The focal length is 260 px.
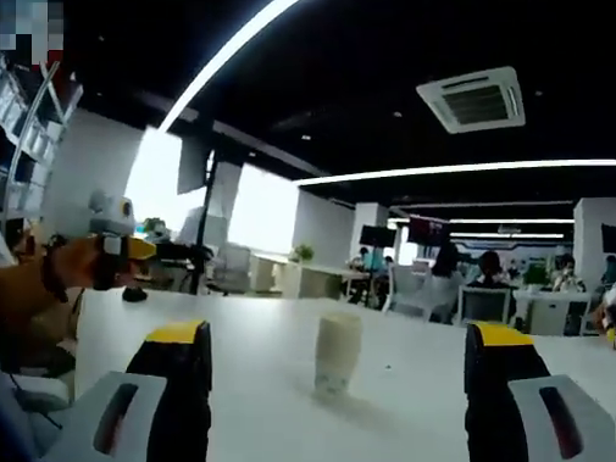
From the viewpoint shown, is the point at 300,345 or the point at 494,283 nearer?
the point at 300,345

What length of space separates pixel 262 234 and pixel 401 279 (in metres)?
4.31

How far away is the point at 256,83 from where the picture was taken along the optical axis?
2.80 metres

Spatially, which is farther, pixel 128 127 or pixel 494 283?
pixel 128 127

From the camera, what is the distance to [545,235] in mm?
4467

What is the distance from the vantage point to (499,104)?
1643mm

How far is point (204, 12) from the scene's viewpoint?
1630mm

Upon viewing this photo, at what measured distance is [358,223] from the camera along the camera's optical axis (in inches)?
279.74

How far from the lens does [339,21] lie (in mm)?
1603

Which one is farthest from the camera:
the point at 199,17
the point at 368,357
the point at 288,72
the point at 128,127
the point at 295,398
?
the point at 128,127

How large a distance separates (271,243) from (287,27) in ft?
16.15

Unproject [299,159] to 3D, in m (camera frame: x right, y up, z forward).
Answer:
(-0.182, 1.428, 5.014)

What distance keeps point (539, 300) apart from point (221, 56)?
3.84 meters

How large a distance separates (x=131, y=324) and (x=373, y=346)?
62.5 cm

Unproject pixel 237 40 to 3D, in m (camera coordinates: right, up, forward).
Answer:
(-0.649, 1.574, 1.688)

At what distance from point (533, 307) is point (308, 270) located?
341.9cm

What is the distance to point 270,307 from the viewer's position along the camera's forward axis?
980 mm

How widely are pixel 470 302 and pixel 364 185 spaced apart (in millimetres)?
4537

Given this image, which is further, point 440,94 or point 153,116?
point 153,116

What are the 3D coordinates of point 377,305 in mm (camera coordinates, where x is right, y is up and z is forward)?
(1198, -1332, 4322)

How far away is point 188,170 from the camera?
3.567 ft

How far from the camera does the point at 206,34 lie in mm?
1948

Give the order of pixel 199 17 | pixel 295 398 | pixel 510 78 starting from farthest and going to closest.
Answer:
pixel 199 17 > pixel 510 78 > pixel 295 398
